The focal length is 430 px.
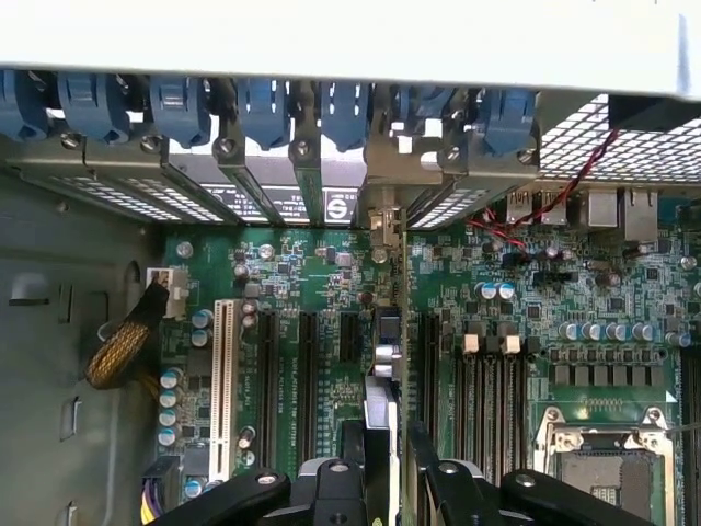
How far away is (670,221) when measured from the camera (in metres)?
0.23

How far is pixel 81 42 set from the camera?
0.07 meters

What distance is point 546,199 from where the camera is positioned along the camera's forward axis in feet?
0.71

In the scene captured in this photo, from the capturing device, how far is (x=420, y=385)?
22.3cm

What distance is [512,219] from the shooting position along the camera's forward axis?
21.6cm

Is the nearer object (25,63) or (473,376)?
(25,63)

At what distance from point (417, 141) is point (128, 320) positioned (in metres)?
0.12

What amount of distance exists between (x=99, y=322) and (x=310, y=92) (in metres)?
0.13

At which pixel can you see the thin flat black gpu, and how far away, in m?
(379, 406), 0.141 m

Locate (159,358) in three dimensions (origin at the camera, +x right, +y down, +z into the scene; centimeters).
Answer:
(-9.6, 4.6, 21.7)

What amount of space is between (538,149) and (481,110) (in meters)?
0.02

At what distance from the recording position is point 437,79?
7.6 cm

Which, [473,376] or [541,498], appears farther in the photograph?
[473,376]

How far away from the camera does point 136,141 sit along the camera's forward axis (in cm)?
11.3

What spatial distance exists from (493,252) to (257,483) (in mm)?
173

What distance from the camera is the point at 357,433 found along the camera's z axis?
0.13 m

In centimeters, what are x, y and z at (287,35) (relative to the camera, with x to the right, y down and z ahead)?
(-1.1, -4.0, 7.4)
